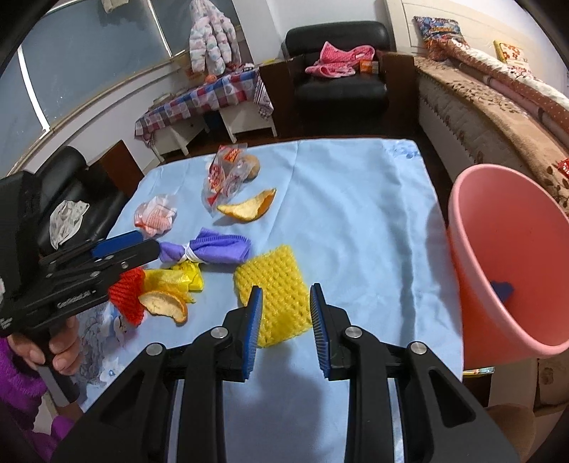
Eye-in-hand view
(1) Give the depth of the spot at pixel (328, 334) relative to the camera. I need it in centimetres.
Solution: Estimated at 7.9 centimetres.
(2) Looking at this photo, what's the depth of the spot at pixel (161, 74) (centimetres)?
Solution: It's about 157.2 centimetres away.
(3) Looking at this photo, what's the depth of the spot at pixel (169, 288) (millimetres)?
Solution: 194 millimetres from the camera.
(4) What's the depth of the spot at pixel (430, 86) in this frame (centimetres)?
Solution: Roughly 71.2 centimetres from the viewpoint.
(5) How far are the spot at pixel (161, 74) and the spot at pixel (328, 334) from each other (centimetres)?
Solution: That's roughly 265.5 centimetres.
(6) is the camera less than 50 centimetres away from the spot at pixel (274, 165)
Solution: Yes
